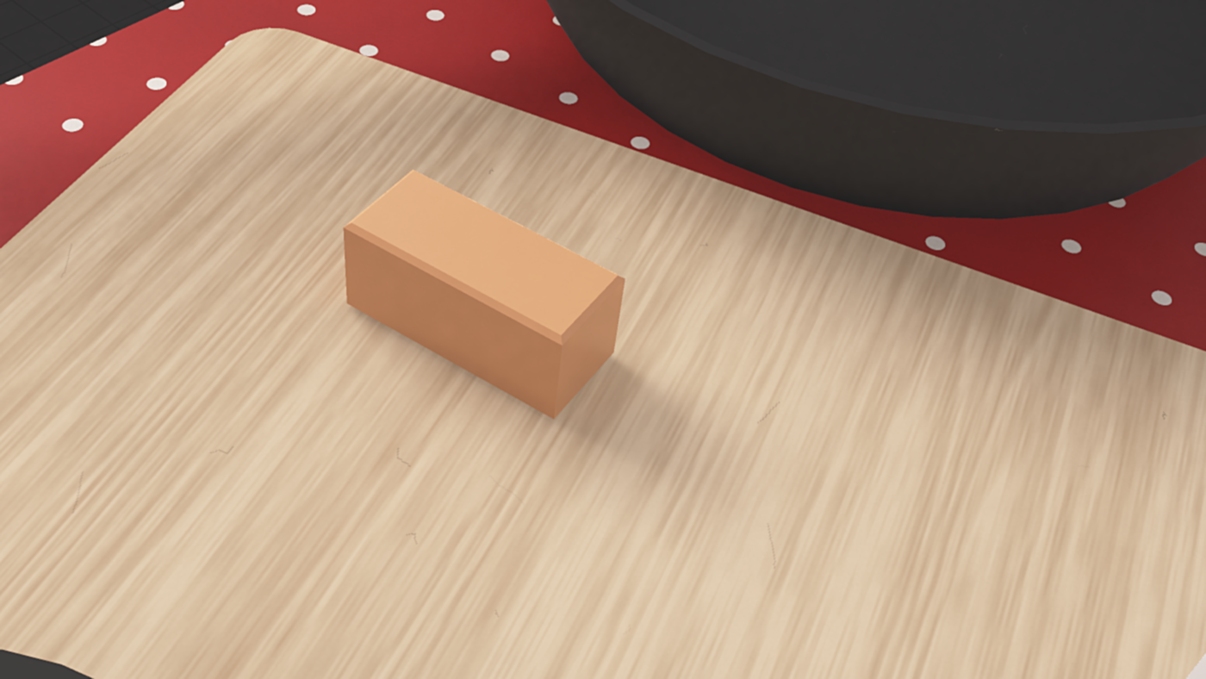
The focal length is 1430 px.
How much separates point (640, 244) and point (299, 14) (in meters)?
0.12

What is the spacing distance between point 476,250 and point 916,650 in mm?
110

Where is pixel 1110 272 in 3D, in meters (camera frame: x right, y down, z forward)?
(0.116, -0.015, 0.325)

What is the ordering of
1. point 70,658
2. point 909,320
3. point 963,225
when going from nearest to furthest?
point 70,658 < point 909,320 < point 963,225

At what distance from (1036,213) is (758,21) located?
0.09 metres

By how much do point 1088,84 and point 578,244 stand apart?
14.8 cm

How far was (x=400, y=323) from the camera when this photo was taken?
0.937 ft

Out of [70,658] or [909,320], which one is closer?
[70,658]

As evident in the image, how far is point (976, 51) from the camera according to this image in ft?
1.22

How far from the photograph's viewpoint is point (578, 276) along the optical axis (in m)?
0.27

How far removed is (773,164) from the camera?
1.069 ft

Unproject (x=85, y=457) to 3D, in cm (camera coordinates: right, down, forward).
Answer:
(-9.5, 2.2, 26.1)

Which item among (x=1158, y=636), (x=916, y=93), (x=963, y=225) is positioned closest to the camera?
(x=1158, y=636)

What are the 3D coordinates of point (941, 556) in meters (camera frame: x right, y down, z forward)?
(0.063, 0.040, 0.265)

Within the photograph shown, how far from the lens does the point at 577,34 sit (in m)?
0.34

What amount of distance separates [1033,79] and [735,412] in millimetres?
143

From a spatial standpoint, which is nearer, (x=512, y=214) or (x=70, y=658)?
(x=70, y=658)

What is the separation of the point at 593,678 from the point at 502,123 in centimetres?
14.8

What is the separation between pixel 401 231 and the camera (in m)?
0.28

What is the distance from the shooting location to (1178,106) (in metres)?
0.36

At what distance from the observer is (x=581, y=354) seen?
0.27 meters

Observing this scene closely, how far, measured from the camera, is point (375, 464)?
10.49 inches

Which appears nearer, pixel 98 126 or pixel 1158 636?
pixel 1158 636
